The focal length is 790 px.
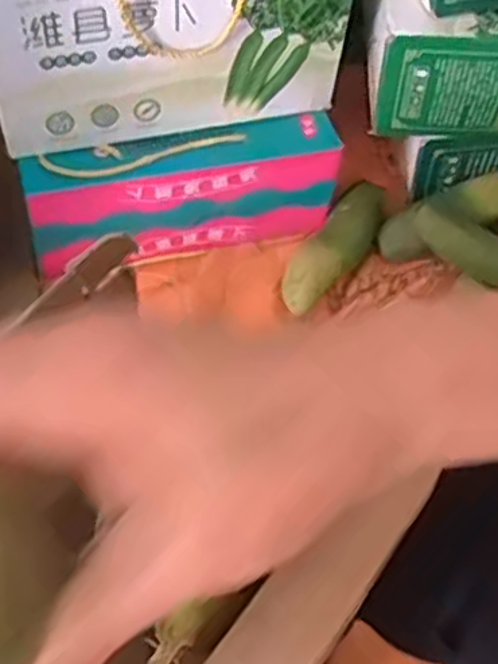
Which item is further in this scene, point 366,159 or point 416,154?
point 366,159

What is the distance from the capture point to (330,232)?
34.12 inches

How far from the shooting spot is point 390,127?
0.85 m

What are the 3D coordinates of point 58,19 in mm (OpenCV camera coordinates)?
(-166, -272, 671)

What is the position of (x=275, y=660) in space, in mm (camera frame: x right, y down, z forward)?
(9, 116, 287)

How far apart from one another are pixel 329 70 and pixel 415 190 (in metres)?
0.20

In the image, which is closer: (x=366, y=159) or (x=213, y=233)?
(x=213, y=233)

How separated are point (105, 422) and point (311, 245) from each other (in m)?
0.69

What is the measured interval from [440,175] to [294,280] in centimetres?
23.6

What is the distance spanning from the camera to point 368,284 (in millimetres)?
903

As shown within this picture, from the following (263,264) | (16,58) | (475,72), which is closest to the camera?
(16,58)

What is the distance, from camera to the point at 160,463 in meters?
0.17

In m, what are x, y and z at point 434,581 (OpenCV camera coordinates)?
(0.084, 0.112, 0.364)

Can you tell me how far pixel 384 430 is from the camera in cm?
19.2

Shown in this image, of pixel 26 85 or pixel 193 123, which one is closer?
pixel 26 85

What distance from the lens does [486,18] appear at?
752 mm

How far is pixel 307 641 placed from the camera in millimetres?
281

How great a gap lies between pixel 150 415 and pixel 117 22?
602mm

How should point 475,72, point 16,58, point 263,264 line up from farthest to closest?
point 263,264 > point 475,72 > point 16,58

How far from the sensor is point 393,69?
2.586 feet

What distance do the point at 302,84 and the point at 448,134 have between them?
0.17 meters

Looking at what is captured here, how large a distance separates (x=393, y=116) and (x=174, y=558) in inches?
28.98

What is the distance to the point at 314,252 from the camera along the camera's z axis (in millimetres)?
842
